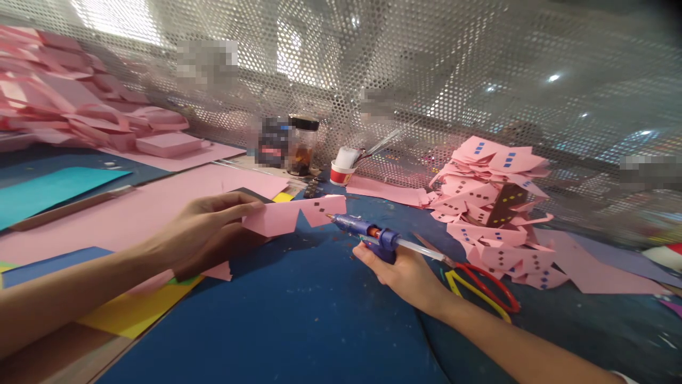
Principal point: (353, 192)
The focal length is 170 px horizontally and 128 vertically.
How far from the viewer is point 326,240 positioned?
0.290 m

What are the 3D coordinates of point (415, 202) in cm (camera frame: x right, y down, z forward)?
(17.2, 3.6, 46.7)

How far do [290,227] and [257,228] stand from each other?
44 millimetres

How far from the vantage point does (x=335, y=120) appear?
0.433 m

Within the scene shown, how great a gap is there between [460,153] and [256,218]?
45.2 centimetres

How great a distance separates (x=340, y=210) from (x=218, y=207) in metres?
0.164

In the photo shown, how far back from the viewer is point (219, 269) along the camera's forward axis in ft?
0.687

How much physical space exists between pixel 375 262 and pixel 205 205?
22.8cm

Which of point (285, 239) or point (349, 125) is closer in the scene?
point (285, 239)

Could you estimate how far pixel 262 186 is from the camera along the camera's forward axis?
38.5 cm

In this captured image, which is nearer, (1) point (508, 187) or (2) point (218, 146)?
(1) point (508, 187)

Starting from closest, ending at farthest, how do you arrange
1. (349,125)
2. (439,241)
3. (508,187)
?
(508,187)
(439,241)
(349,125)

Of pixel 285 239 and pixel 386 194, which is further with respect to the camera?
pixel 386 194

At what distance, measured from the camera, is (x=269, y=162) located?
0.491 meters

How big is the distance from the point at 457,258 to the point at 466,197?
0.575ft

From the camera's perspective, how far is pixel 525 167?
1.073 ft

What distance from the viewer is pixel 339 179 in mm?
458

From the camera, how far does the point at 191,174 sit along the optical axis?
382 millimetres

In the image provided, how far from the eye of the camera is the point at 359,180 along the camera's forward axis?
1.716 ft

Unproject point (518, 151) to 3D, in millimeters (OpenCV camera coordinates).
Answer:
(328, -110, 333)

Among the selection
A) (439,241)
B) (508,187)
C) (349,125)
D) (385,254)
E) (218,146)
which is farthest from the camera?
(218,146)

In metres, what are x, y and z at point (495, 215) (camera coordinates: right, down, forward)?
(0.285, 0.061, 0.336)

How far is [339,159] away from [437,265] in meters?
0.354
